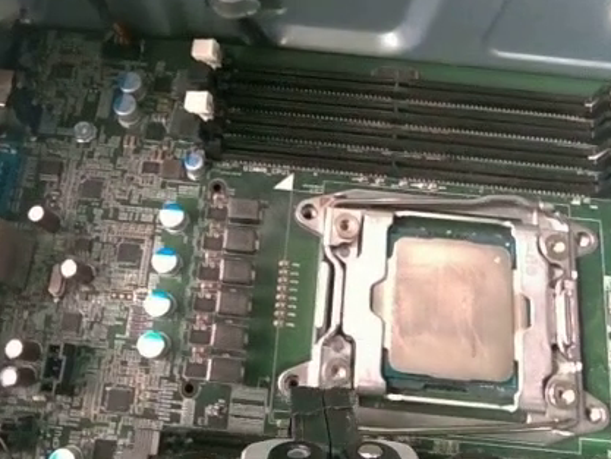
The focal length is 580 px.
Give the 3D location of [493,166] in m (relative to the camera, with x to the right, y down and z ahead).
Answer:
(0.065, -0.022, 0.205)

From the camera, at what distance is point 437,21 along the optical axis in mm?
194

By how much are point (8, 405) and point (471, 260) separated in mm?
151

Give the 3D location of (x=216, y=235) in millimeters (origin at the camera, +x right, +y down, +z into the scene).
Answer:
(-30, 2, 194)

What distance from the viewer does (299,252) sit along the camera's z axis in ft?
0.640

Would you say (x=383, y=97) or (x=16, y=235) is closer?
(x=16, y=235)

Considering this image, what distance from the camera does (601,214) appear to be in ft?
0.670

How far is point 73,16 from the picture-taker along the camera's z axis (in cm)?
20.2

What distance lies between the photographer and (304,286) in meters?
0.192

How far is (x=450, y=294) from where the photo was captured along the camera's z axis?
0.186 m

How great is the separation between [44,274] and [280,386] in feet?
0.278

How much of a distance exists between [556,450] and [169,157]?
15.6 centimetres

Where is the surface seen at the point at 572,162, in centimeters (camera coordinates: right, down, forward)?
(9.3, -2.4, 20.5)

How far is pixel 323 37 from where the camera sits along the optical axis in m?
0.213

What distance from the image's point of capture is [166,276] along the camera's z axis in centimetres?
18.9

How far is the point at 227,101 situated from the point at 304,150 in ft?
0.104

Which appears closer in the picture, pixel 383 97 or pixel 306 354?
pixel 306 354

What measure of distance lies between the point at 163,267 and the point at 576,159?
0.146 meters

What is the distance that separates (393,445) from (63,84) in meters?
0.165

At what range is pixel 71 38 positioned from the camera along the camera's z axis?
0.210 metres
